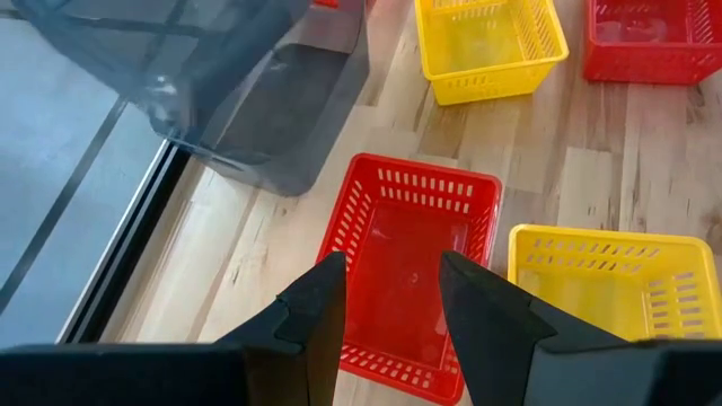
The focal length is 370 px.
Question: Estimate how far from the lens the surface at x=548, y=314 is. I need it in cm. Tell me briefly.
Answer: That's 6.9 centimeters.

Question: Looking at this photo, what's the depth of the surface at x=274, y=284 (cm)? Tell me briefly.
Answer: About 31.7 centimeters from the camera.

Question: Quick one: depth of the surface at x=704, y=86 (cm)? Tell me briefly.
Answer: It's 31.3 centimeters away.

